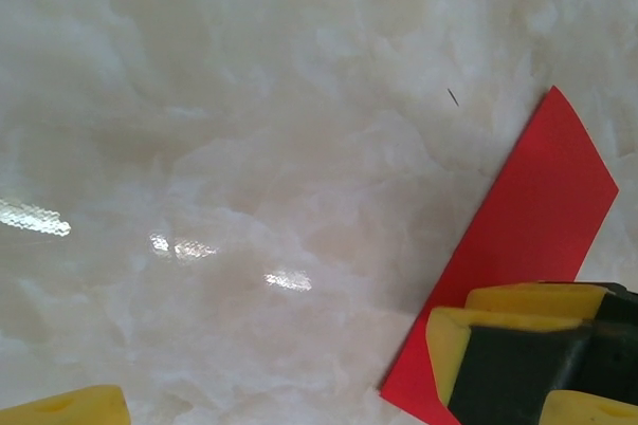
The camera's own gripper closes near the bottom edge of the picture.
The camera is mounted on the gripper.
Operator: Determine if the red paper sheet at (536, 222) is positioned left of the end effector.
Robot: no
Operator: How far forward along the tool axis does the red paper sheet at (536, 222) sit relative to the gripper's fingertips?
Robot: approximately 15 cm
